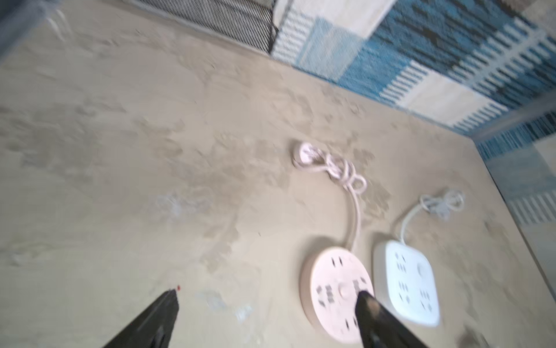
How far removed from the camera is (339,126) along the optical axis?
0.44 m

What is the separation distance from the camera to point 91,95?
27.8 cm

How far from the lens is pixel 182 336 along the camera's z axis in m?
0.21

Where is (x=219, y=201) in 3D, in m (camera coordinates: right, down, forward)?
(-0.068, 0.044, 0.278)

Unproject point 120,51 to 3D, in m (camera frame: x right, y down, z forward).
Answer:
(-0.244, -0.181, 0.324)

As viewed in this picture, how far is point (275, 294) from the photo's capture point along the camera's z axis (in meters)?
0.25

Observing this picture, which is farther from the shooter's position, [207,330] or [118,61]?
[118,61]

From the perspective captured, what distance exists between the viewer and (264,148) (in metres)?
0.34

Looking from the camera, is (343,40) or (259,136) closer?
(259,136)

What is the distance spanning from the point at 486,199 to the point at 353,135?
43.7 centimetres

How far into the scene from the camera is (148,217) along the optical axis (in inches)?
9.45

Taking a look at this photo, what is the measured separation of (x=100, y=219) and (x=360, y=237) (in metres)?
0.37

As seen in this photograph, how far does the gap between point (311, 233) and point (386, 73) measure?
454 mm

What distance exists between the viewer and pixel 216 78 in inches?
14.64

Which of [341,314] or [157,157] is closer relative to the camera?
[341,314]

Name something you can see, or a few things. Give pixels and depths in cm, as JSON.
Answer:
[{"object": "round pink socket strip", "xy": [336, 289], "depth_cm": 25.4}]

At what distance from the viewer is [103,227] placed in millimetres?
221

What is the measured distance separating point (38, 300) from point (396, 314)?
0.42m
